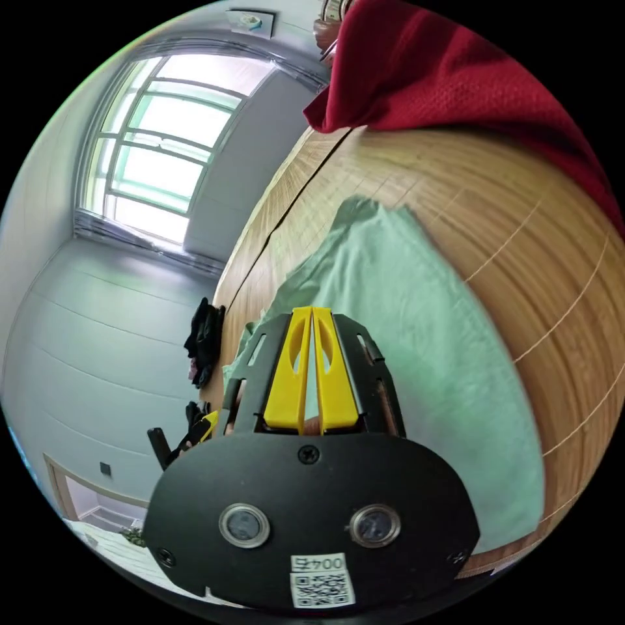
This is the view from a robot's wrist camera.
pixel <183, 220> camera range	2.07 metres.
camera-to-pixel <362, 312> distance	0.21 metres.
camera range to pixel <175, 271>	2.29 metres.
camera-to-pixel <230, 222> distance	2.18 metres.
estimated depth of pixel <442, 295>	0.13 metres.
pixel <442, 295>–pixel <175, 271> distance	3.21 metres.
